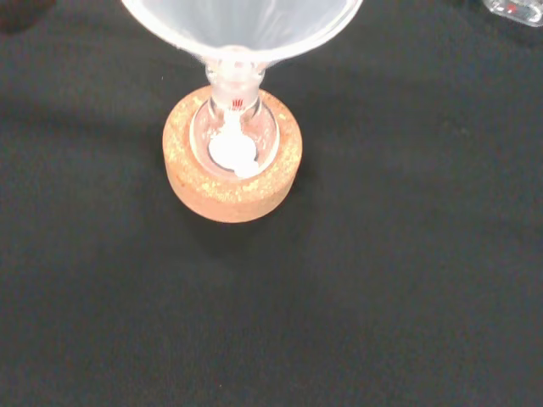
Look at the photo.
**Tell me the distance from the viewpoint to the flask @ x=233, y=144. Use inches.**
About 11 in from the camera.

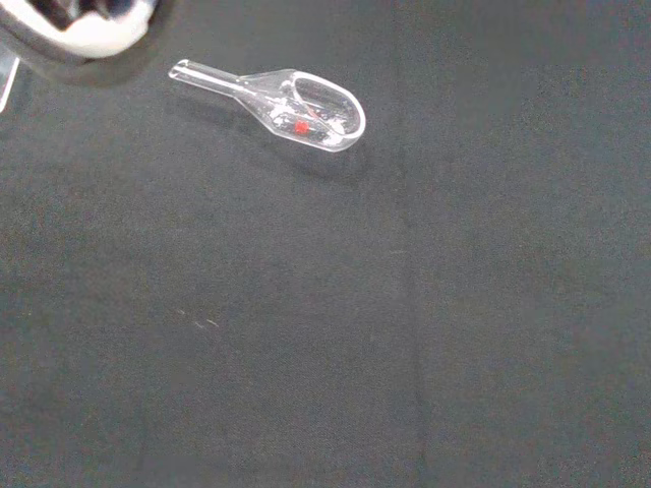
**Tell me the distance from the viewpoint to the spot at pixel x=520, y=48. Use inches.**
About 17 in from the camera.

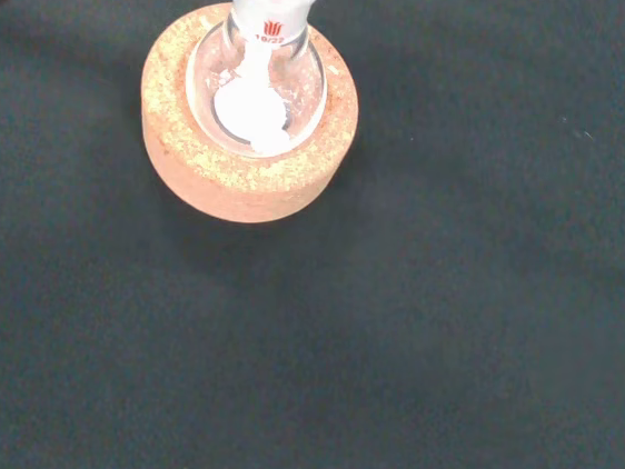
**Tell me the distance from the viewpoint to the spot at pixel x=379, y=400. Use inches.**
About 10 in from the camera.

